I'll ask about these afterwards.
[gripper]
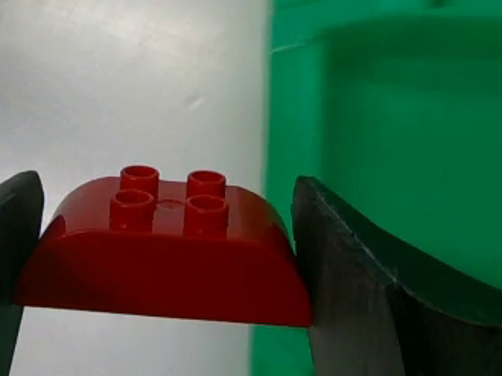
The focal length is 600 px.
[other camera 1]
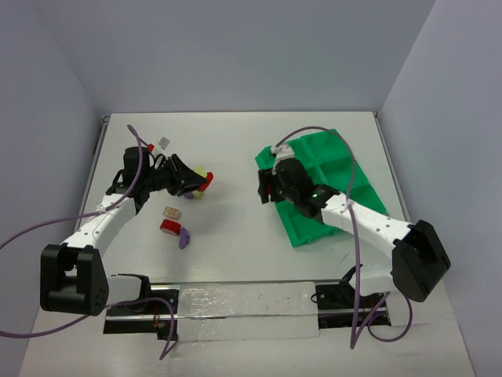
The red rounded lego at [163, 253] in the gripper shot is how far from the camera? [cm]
Depth: 11.9 cm.
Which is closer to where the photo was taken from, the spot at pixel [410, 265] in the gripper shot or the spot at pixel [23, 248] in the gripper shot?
The spot at pixel [410, 265] in the gripper shot is nearer the lens.
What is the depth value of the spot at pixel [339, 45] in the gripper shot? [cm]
I'd estimate 23.3 cm.
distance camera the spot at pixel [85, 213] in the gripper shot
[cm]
Around 12.6 cm.
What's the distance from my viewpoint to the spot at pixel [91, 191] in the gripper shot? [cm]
Looks like 14.0 cm.
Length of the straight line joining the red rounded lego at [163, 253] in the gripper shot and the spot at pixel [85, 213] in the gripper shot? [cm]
I get 2.0 cm.
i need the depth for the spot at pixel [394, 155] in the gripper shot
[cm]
Looks like 26.7 cm.
